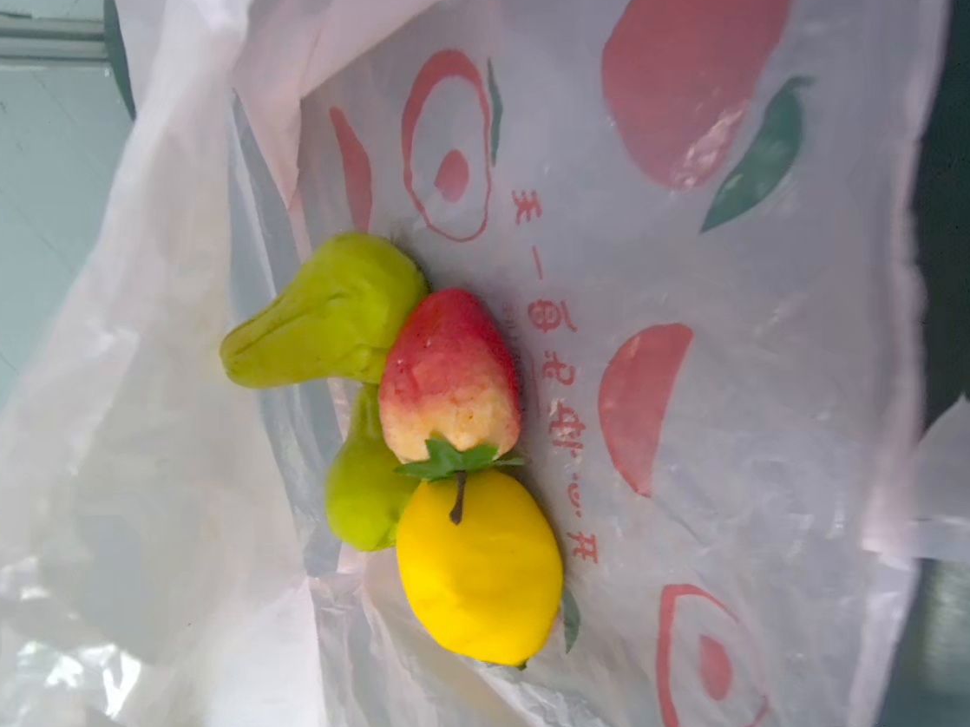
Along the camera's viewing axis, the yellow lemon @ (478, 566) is 23 centimetres out.
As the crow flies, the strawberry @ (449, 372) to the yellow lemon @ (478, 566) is 7 centimetres.
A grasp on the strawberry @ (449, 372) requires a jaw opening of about 5 centimetres.
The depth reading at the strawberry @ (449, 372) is 22 centimetres.
